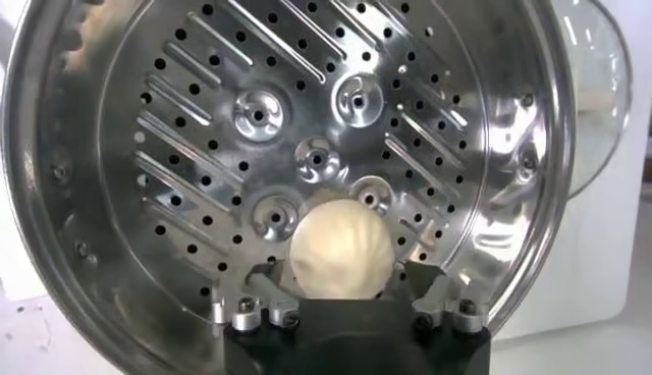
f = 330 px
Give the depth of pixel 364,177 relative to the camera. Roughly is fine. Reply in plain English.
Pixel 364,177 lies at roughly 25 cm from the camera.
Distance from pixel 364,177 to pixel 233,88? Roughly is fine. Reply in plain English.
The direct distance between pixel 233,88 and pixel 364,177 works out to 11 cm.
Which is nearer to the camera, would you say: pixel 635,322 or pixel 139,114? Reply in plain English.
Between pixel 635,322 and pixel 139,114, the one closer to the camera is pixel 139,114.
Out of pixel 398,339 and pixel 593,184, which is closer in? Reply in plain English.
Of pixel 398,339 and pixel 593,184, the shallower in depth is pixel 398,339.
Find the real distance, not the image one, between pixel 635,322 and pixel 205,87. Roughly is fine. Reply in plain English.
The distance from pixel 635,322 to pixel 205,87 is 73 cm.
